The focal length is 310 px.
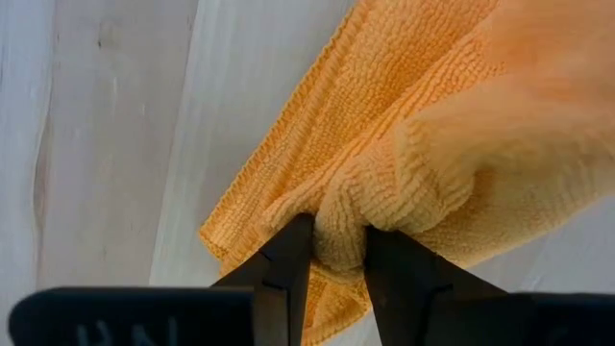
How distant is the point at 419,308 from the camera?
2.49 inches

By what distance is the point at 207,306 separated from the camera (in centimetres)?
3.5

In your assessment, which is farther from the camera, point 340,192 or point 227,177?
point 227,177

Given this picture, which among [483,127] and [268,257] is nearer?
[268,257]

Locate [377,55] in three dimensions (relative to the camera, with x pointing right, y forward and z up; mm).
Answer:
(24, 109, 43)

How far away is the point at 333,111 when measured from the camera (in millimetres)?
115

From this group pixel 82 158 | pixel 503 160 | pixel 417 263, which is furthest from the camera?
pixel 82 158

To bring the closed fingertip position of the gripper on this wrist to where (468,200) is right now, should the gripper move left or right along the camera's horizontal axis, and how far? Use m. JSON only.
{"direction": "right", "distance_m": 0.040}

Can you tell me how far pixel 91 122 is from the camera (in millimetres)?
115

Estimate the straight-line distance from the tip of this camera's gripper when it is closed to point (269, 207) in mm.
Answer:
29

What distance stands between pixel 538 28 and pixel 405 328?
0.099 metres

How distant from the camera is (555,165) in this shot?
0.297ft

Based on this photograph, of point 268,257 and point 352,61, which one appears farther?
point 352,61

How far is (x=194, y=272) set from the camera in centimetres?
13.2

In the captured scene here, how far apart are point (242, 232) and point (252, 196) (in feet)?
0.051

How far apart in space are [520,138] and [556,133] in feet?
0.033

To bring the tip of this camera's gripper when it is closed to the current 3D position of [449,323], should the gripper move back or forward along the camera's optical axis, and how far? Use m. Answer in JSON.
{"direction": "back", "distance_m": 0.057}

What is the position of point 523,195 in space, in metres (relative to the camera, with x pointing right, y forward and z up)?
(0.066, 0.096, -0.006)

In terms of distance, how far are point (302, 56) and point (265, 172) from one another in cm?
4.5

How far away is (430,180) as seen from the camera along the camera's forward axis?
9.1 cm

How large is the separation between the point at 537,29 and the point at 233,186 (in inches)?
4.56

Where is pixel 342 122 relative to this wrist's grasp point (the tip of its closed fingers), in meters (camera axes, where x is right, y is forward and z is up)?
(0.002, 0.007, 0.039)

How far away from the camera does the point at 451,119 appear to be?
0.094 metres

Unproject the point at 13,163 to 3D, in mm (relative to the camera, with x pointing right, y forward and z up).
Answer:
(-116, 121, 5)

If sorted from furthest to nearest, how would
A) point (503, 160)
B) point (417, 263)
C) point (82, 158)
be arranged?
1. point (82, 158)
2. point (503, 160)
3. point (417, 263)

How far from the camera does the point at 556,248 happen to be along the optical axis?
4.95 inches

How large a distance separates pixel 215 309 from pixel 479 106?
95mm
